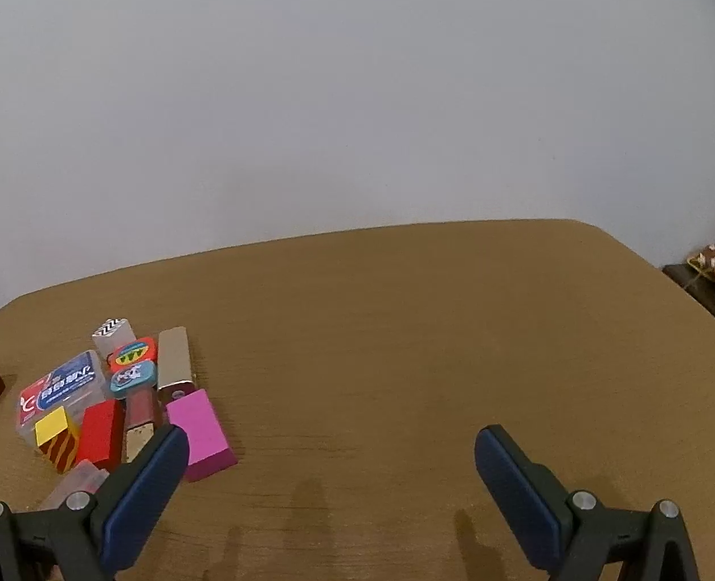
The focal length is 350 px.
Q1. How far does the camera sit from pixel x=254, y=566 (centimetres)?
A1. 13.1cm.

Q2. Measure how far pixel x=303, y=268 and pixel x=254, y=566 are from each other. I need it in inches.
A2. 13.7in.

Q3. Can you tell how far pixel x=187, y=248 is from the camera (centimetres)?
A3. 54.2cm.

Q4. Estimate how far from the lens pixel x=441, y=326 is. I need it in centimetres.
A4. 30.1cm.

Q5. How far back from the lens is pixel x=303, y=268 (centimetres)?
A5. 43.5cm.

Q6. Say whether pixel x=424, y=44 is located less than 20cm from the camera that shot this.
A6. No.

